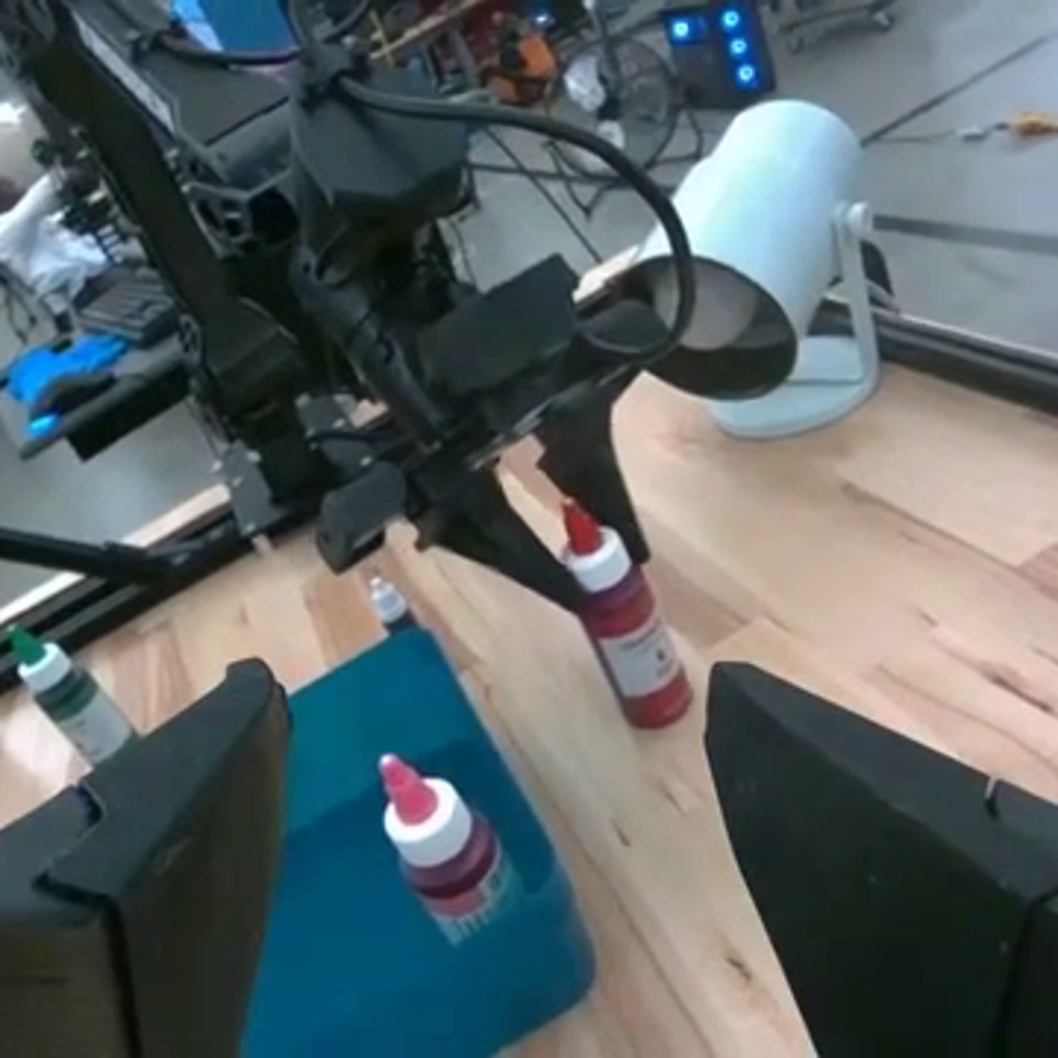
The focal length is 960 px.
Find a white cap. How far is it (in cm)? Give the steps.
Position in the image: (427, 839)
Edge pixels: (398, 847), (462, 805)
Apparent span = sqrt((462 - 398)**2 + (847 - 805)**2) = 77 px
Real span ~ 2.5 cm
Depth = focal length * real span / apparent span = 960 * 2.5 / 77 = 31.2 cm
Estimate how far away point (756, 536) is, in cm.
52.0
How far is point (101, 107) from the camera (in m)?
0.589
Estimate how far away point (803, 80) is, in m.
4.177
